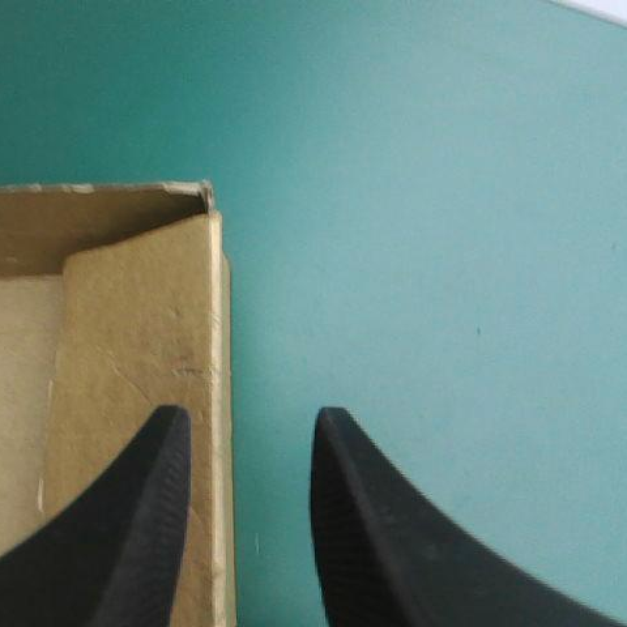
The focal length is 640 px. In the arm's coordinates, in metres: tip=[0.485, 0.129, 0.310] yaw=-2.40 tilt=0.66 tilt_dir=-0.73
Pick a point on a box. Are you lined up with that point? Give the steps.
Box: at (13, 327)
Spot straight below the gripper: (276, 468)
Error right in the image ≈ -0.145 m
Error up in the image ≈ 0.074 m
Image right, in the arm's axes = (cos(yaw), sin(yaw)) = (cos(-2.40), sin(-2.40)) = (-0.737, -0.675)
Image up, in the arm's axes = (-sin(yaw), cos(yaw)) = (0.675, -0.737)
Move = error right * image right + error up * image up = -0.145 * (-0.737, -0.675) + 0.074 * (0.675, -0.737) = (0.157, 0.043) m
Target = tip + move = (0.485, 0.129) + (0.157, 0.043) = (0.642, 0.172) m
Distance to move = sqrt(0.157^2 + 0.043^2) = 0.163 m
Lined up (within 0.02 m)? 0.163 >= 0.02, so no
